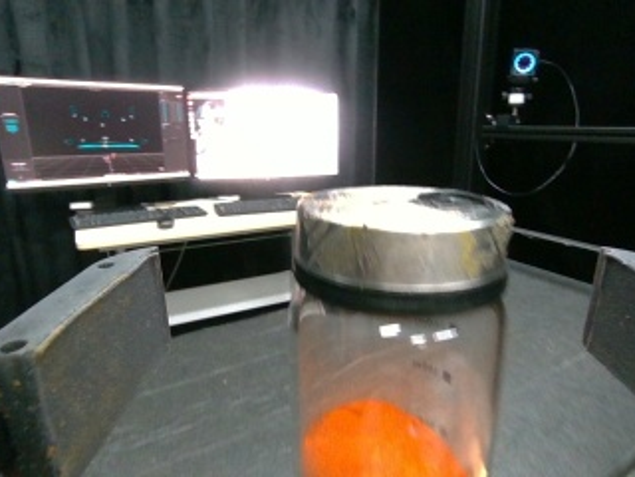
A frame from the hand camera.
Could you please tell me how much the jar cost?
Sorry, the photo can't show that.

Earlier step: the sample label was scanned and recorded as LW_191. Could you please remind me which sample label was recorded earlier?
It was LW_191.

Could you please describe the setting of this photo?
An indoor workspace with dark curtains.

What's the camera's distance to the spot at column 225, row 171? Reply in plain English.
It's roughly 1.79 m from the lens.

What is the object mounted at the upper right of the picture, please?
It is a camera-like device with a glowing blue ring.

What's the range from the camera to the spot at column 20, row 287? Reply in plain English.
Approximately 1.75 m.

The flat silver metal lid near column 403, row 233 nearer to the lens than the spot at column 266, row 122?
Yes.

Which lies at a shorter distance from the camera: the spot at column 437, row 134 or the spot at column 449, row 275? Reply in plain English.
Looks like the spot at column 449, row 275.

